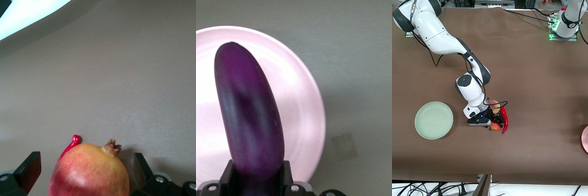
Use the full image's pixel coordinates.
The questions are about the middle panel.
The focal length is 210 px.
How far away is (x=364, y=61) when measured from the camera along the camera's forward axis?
0.749 ft

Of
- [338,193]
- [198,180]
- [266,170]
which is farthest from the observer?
[198,180]

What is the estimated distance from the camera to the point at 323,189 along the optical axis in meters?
0.234

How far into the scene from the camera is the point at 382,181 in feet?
0.767

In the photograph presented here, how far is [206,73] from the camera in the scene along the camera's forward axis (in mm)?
219

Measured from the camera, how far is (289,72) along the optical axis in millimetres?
212

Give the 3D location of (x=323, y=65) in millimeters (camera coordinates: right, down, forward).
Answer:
(31, -36, 228)

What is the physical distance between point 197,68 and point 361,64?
0.178 metres

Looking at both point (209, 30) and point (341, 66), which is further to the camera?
point (341, 66)

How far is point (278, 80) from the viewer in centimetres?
21.8

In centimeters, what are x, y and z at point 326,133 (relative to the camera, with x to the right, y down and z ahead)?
(3.5, 3.9, 23.1)

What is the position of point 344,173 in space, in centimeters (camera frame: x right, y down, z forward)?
(5.4, 8.2, 23.3)

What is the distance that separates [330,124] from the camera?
0.757ft

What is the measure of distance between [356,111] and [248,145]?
0.138 meters

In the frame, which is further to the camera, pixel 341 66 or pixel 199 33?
pixel 341 66

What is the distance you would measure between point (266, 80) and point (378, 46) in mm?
141

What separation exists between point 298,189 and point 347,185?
13.6cm

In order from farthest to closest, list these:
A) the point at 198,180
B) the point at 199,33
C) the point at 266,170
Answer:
the point at 198,180 → the point at 199,33 → the point at 266,170

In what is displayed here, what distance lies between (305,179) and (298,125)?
53 mm

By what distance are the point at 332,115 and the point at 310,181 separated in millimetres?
77

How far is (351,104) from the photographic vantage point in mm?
230

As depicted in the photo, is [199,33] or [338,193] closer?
[338,193]

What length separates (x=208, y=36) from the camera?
19.9 cm
